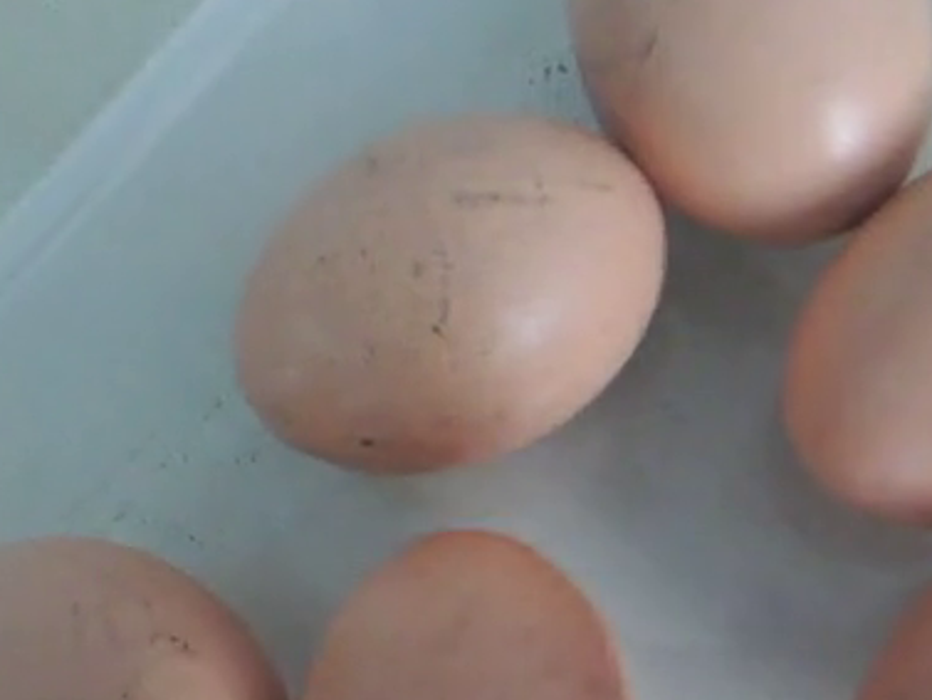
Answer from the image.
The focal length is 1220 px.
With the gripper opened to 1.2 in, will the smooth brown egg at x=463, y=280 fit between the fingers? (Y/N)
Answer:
N
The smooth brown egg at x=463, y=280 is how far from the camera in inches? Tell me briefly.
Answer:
Its depth is about 5.5 in.
